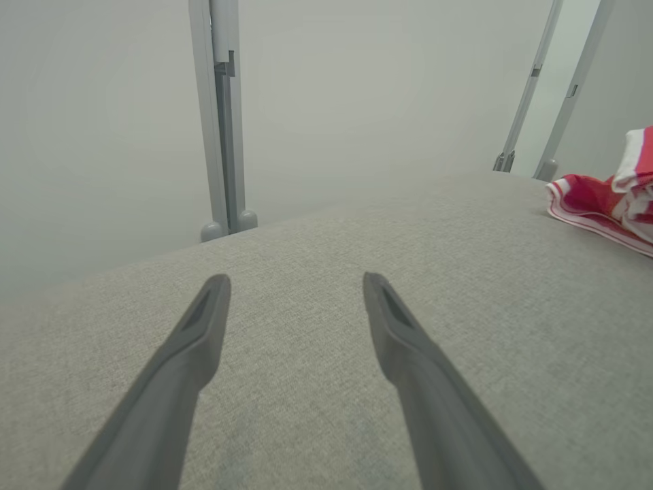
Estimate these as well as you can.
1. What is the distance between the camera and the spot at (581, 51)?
Around 95.3 centimeters.
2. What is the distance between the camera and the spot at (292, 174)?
Around 66.7 centimeters.
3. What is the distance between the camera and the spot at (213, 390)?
Around 14.8 centimeters.
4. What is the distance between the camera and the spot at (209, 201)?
Around 56.6 centimeters.
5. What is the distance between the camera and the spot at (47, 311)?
Around 19.3 centimeters.
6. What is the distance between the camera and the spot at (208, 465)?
Around 12.0 centimeters.
